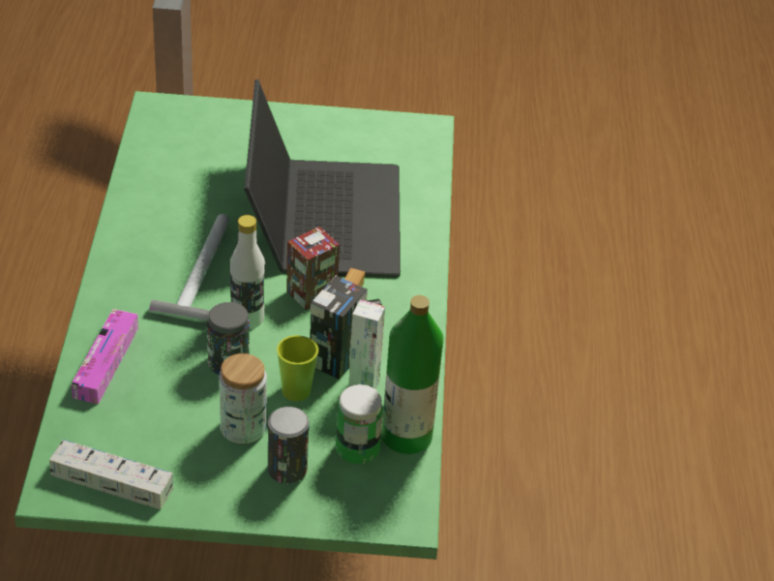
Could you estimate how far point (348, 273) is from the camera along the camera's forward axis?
9.895ft

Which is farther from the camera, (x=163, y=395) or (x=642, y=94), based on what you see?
(x=642, y=94)

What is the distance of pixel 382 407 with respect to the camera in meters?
2.672

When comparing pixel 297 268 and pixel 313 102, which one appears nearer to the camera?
pixel 297 268

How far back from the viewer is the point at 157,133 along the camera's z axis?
3.341 metres

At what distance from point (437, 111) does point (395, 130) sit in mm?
1426

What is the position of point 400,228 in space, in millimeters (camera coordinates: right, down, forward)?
(25, -121, 3149)

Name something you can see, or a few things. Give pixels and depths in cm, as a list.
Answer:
- box [311,265]: 291.2 cm

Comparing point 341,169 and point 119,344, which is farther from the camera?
point 341,169

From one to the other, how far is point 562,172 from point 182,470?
2203 mm

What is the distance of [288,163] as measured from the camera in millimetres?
3259

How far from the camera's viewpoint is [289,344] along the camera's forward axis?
2.789 meters

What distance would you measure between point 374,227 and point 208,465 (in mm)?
668

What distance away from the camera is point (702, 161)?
15.417 ft

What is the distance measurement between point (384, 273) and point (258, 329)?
274 mm

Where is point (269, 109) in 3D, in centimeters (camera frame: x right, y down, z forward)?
(-23.0, -35.3, 318.7)

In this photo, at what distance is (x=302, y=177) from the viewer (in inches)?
127.59

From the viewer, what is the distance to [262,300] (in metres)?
2.913
